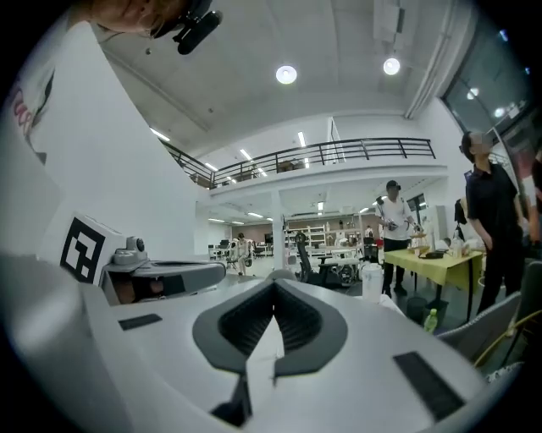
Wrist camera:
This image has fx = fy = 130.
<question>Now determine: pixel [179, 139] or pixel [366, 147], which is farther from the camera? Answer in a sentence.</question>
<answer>Pixel [179, 139] is the more distant one.</answer>
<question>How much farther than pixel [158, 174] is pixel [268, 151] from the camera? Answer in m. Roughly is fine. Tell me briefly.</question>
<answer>Looks like 5.1 m.</answer>
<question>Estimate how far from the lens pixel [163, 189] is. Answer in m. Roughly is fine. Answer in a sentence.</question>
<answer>Pixel [163, 189] sits about 1.3 m away.</answer>
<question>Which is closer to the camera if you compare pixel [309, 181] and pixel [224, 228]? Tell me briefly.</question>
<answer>Pixel [309, 181], by the look of it.</answer>
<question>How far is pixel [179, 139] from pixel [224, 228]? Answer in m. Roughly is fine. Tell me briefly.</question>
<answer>Roughly 5.4 m in a straight line.</answer>
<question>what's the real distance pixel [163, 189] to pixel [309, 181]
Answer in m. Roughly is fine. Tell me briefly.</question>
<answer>Estimated: 3.1 m.</answer>
